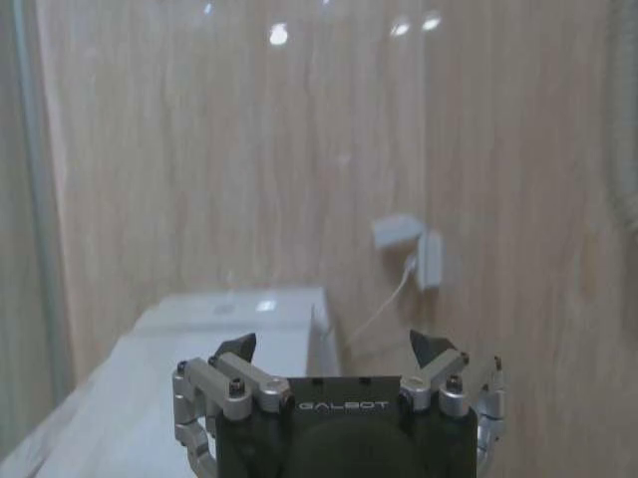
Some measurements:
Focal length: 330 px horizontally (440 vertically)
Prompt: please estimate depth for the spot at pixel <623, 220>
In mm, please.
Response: 256 millimetres

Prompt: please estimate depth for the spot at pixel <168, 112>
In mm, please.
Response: 880 millimetres

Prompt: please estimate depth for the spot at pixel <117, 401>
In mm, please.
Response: 540 millimetres

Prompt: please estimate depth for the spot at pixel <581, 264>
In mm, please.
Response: 300 millimetres

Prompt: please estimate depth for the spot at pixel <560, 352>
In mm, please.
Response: 327 millimetres

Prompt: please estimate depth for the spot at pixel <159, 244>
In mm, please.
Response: 885 millimetres

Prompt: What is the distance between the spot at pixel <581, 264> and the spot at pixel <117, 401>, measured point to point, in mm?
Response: 662 millimetres

